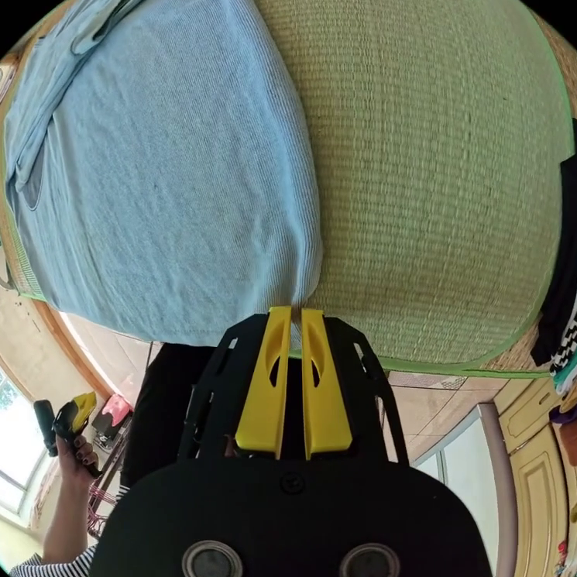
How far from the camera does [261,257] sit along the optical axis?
0.187 m

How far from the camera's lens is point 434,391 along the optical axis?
1.008 m

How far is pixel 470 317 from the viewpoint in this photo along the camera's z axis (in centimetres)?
16.5

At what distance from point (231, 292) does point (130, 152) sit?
0.610ft

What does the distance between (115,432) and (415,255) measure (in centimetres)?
406.3

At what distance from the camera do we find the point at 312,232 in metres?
0.161

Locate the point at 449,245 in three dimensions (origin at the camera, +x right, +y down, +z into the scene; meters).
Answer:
(0.130, -0.038, 0.146)

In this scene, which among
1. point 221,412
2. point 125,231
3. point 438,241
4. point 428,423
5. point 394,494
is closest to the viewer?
point 394,494

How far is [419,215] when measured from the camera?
0.470 feet

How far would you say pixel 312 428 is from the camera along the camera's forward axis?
58mm

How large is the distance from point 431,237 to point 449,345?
119 mm

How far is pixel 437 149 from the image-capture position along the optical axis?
11.7 centimetres

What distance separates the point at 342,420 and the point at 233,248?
0.165 meters

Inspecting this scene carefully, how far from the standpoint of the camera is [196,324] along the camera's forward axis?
240 mm

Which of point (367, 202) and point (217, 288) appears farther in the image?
point (217, 288)

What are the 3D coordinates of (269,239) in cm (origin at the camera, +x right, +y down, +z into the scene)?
(-1.5, -4.1, 17.8)

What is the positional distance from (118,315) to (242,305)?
0.222 m

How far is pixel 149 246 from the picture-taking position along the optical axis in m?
0.208

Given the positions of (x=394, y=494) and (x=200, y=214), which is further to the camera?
(x=200, y=214)

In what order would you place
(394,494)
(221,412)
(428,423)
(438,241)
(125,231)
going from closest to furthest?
(394,494)
(221,412)
(438,241)
(125,231)
(428,423)

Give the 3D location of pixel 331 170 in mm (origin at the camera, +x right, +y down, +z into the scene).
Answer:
(31, -87, 145)

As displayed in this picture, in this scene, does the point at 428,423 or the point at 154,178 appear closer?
the point at 154,178
